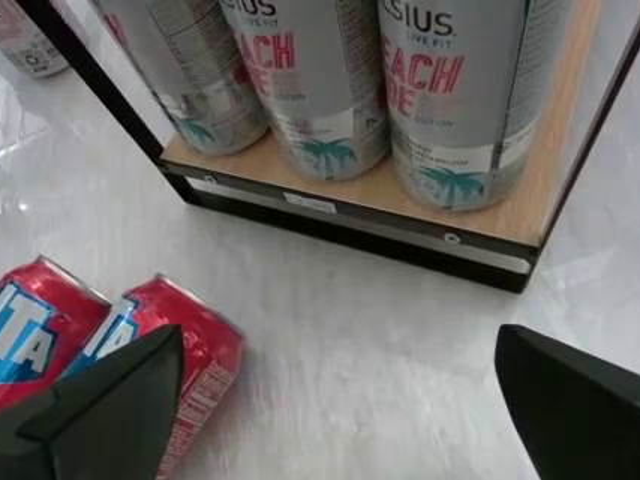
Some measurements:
If the picture were flipped upside down, would the red can at pixel x=12, y=347 be below the blue-and-silver canned beverage at pixel x=472, y=50?
=> No.
If the red can at pixel x=12, y=347 were knocked directly away from the blue-and-silver canned beverage at pixel x=472, y=50, would it slide toward the right or left edge of the picture?
=> Left.
Suppose a haze effect is added that grows stronger toward the top of the picture; which of the red can at pixel x=12, y=347 or the blue-and-silver canned beverage at pixel x=472, y=50 looks hazier?
=> The blue-and-silver canned beverage.
In a camera frame with z pointing forward, is the z-offset from the blue-and-silver canned beverage at pixel x=472, y=50 to the red can at pixel x=12, y=347 negative or positive?
=> Positive.
In the camera image, does the red can at pixel x=12, y=347 fail to be on the gripper's left?
=> No.
If the blue-and-silver canned beverage at pixel x=472, y=50 and the red can at pixel x=12, y=347 were slid sideways until both sat on one line of sight from the camera, which would block the view of the other, the red can at pixel x=12, y=347 or the blue-and-silver canned beverage at pixel x=472, y=50?
=> The blue-and-silver canned beverage.
